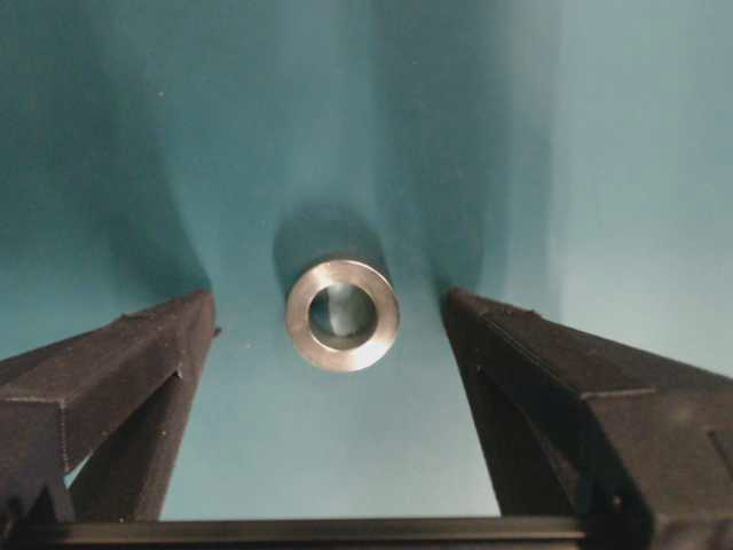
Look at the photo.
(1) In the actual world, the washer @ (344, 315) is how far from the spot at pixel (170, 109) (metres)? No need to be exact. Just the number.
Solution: 0.05
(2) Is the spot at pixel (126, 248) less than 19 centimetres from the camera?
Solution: Yep
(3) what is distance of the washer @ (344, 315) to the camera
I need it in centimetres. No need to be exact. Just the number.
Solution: 15
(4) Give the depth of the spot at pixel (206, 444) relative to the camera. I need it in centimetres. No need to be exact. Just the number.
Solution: 16
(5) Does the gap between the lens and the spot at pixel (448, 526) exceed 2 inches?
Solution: Yep
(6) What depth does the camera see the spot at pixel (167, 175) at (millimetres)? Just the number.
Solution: 141
